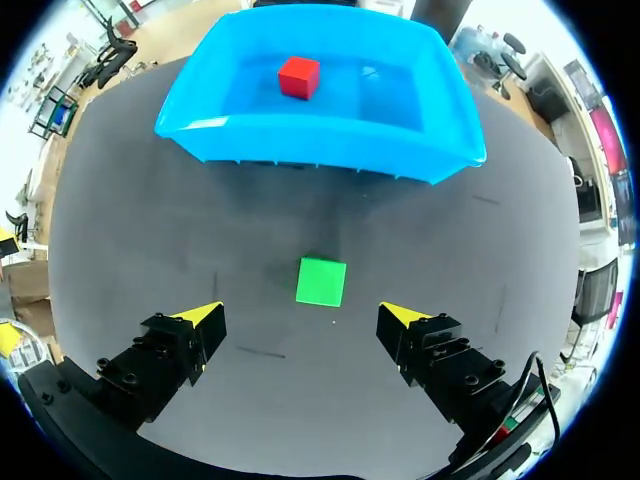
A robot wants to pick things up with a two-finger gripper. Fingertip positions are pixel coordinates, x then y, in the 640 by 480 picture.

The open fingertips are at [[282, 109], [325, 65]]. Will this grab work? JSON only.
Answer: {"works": true}

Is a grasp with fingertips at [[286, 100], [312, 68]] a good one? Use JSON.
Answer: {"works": true}

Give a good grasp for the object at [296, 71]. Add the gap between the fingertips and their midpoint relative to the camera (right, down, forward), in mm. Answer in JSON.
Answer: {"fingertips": [[276, 77], [325, 90]], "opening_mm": 53, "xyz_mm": [-8, -144, 167]}

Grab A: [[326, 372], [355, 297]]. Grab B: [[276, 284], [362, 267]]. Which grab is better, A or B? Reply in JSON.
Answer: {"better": "B", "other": "slips"}

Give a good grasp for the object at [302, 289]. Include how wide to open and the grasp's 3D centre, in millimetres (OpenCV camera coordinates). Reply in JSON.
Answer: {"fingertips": [[285, 274], [354, 282]], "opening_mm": 52, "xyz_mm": [9, 34, 156]}

